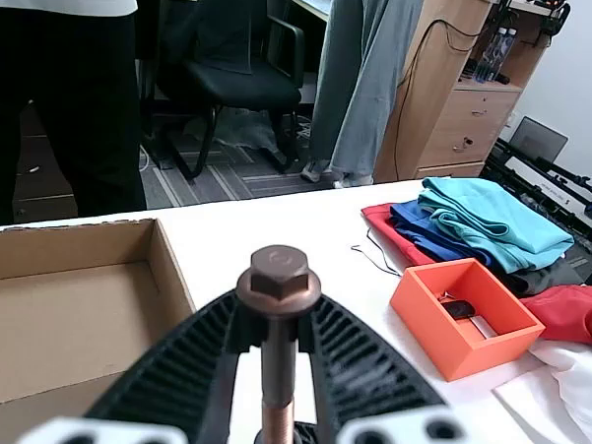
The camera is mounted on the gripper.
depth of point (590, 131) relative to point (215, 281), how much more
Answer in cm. 180.4
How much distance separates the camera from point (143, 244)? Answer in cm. 41.8
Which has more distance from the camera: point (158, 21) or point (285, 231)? point (158, 21)
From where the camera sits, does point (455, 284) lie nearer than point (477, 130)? Yes
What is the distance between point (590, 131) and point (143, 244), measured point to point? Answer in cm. 249.4
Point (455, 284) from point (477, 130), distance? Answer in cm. 155.7
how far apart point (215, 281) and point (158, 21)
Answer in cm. 146.0
